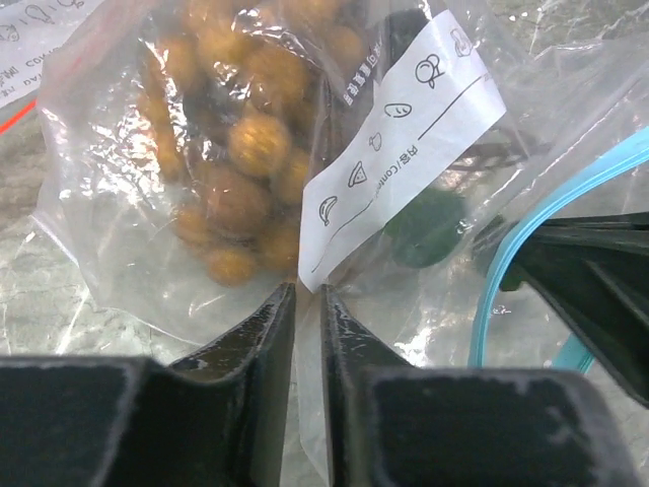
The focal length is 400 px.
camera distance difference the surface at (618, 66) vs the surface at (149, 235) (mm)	79
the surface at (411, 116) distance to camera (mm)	137
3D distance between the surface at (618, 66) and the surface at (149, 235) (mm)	328
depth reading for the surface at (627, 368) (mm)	144
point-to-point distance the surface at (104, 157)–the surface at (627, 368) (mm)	240
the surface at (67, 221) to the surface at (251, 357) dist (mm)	159
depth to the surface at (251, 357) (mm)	80
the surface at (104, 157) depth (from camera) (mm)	191
